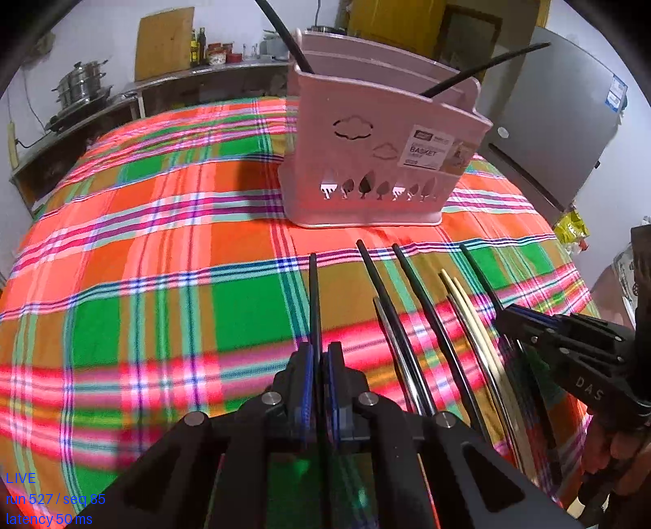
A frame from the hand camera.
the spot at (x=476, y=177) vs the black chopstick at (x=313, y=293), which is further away the spot at (x=476, y=177)
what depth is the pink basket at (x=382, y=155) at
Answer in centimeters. 14.5 centimeters
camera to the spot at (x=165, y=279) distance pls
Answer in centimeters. 13.5 centimeters
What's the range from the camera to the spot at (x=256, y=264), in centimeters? 15.4 centimeters
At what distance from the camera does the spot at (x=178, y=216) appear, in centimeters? 16.5 centimeters
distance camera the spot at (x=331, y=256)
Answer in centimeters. 16.7 centimeters
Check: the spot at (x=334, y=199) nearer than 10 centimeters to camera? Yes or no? no
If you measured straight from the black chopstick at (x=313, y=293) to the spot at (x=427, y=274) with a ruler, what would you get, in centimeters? 8.5 centimeters
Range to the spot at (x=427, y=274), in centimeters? 17.2 centimeters
